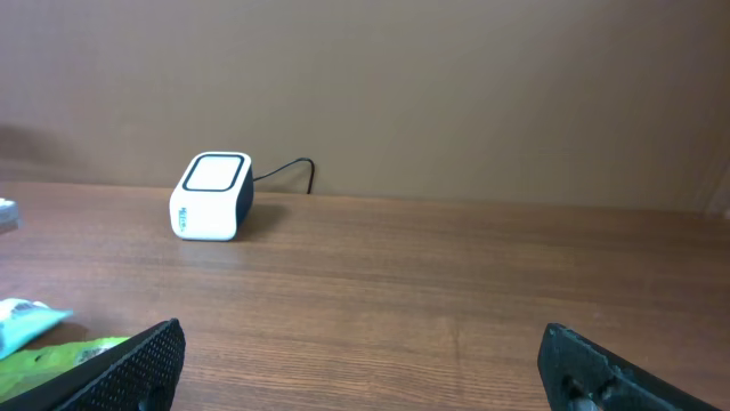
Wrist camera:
For this image, determine the depth of the surface at (x=610, y=45). I need it in mm. A rough figure will do. Number only. 511
How much distance separates the camera from the surface at (x=376, y=97)? I need it in mm. A rough figure will do. Number only. 566
distance camera the surface at (x=253, y=341)
I need it in mm. A rough figure will do. Number only. 336
